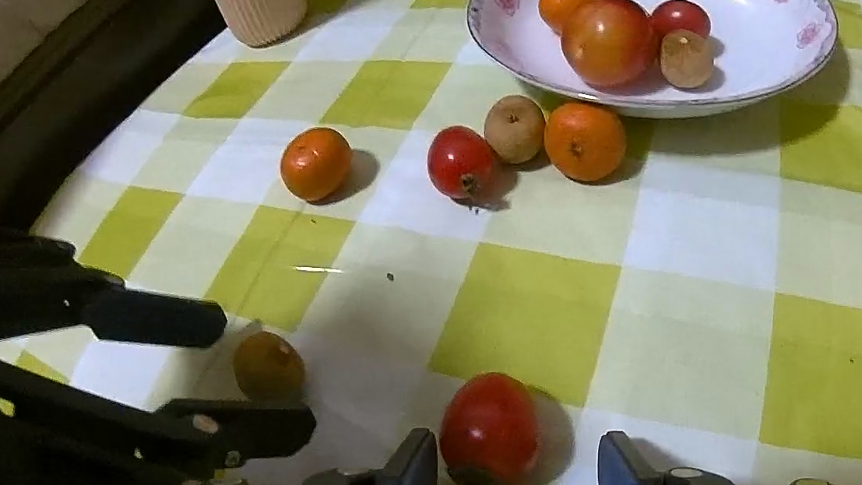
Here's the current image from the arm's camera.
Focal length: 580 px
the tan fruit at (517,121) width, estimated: 28 millimetres.
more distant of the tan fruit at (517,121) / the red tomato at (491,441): The tan fruit.
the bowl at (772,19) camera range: 262 millimetres.
